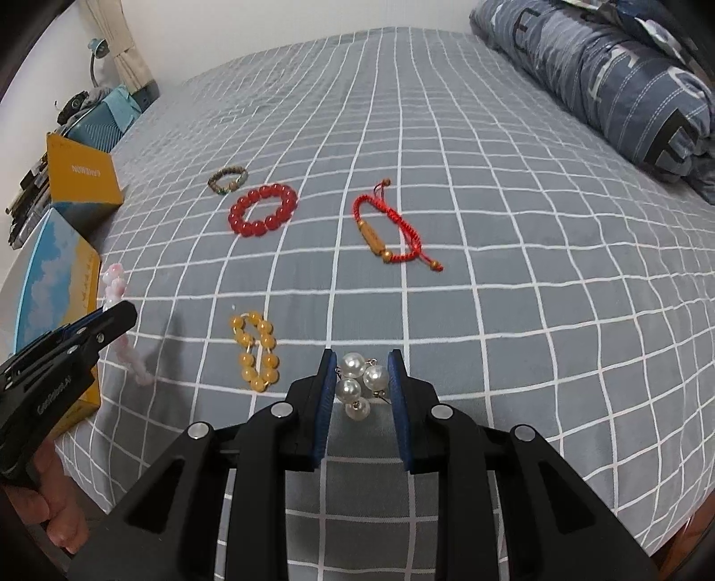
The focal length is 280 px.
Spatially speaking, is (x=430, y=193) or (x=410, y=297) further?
(x=430, y=193)

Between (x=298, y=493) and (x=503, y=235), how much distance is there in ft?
0.76

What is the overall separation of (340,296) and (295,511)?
14.3 cm

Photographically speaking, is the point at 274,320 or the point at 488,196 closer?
the point at 274,320

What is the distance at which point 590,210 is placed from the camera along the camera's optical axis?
19.9 cm

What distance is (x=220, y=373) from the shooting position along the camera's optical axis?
0.17m

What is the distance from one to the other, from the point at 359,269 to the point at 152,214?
0.33m

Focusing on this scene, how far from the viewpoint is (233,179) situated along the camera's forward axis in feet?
0.98

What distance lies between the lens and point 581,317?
155mm

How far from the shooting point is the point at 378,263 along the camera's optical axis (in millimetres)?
198

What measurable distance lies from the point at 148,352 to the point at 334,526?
7.87 inches

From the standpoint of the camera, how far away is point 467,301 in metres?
0.18

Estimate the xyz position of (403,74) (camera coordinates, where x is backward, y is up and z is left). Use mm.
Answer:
(-488, 499, -89)

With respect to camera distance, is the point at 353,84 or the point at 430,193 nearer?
the point at 430,193

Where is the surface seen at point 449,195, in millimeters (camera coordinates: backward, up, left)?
(-230, 87, -76)

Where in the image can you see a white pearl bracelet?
(360,385)

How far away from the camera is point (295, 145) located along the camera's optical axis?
0.33 m

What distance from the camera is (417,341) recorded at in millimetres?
167
